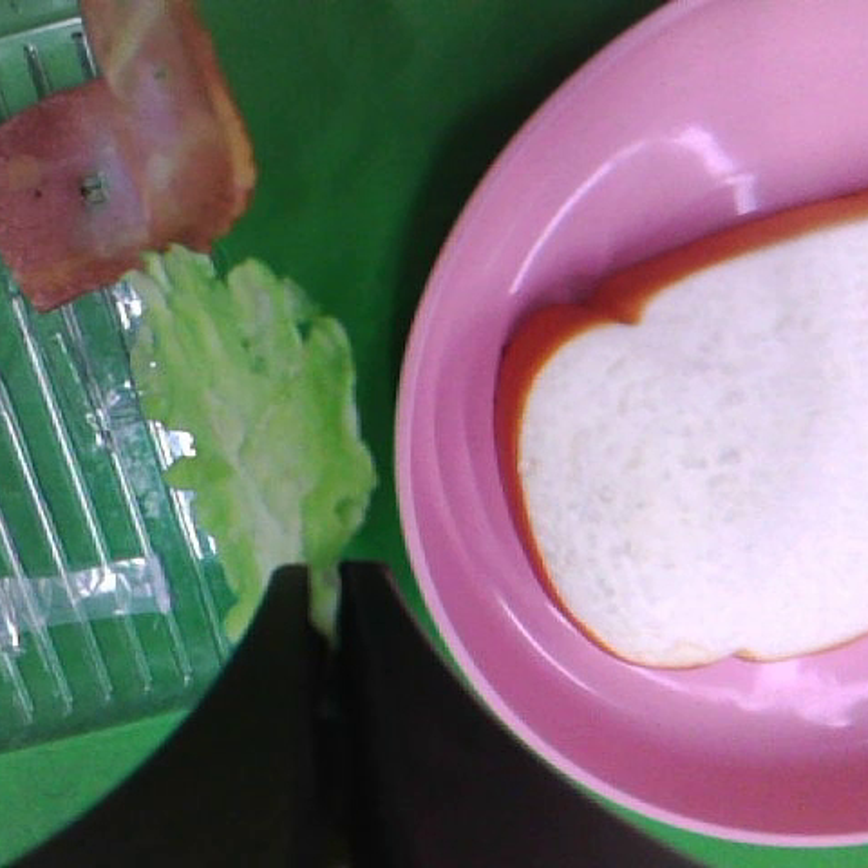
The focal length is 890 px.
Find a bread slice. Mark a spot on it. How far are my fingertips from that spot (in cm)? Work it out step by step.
Where the fingertips would meet: pixel (323, 629), depth ≈ 12.1 cm
Bread slice: pixel (702, 416), depth ≈ 19.9 cm
Ahead = object depth − fingertip depth = 19.9 − 12.1 = 7.8 cm
Right of the fingertips ≈ 8.4 cm
Down from the fingertips ≈ -2.7 cm
Total distance = √(ahead² + right² + down²) = √(7.8² + 8.4² + (-2.7)²) = 11.8 cm
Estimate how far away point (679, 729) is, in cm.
23.2
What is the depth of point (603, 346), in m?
0.198
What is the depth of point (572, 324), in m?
0.201
